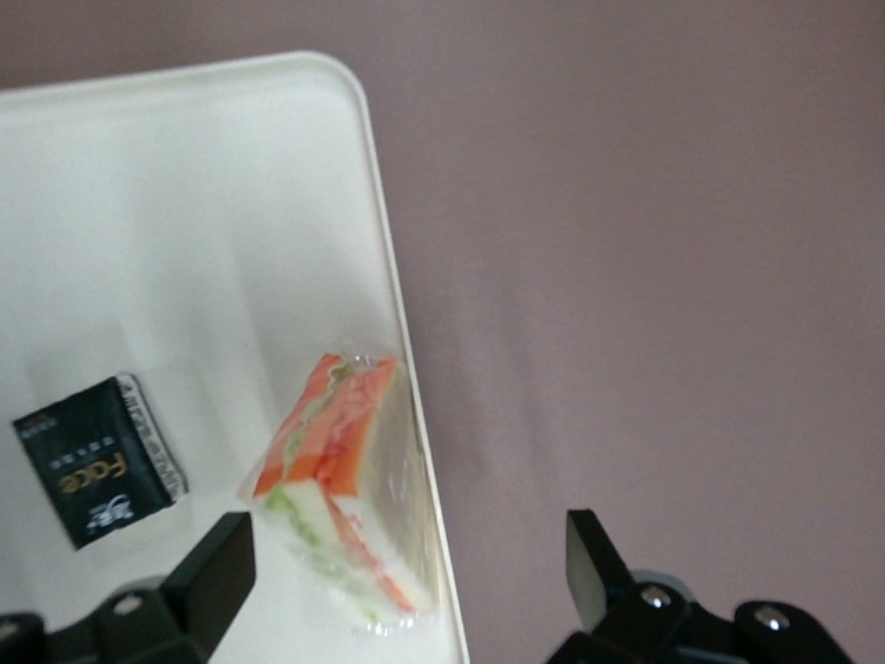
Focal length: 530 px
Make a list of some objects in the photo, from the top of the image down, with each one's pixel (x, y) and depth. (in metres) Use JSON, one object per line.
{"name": "white tray", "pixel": [205, 234], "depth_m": 0.293}
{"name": "black packet", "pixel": [100, 455], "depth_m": 0.262}
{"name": "wrapped sandwich", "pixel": [343, 473], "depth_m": 0.189}

